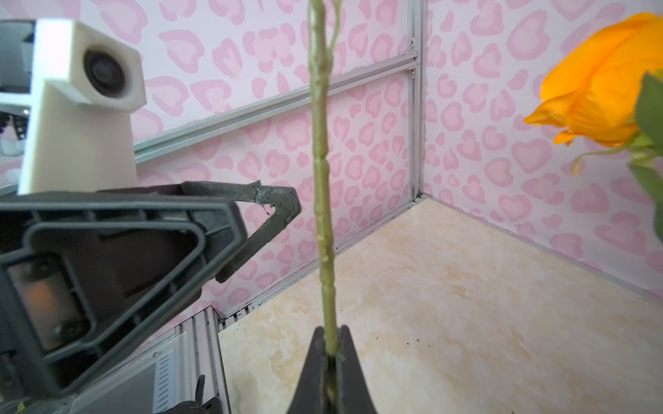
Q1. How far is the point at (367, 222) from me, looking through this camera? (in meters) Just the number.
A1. 0.794

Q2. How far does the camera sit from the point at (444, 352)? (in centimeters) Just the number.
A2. 41.2

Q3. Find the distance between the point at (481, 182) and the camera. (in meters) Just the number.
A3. 0.631

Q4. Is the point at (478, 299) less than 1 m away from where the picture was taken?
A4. Yes

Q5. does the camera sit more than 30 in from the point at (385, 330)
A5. No

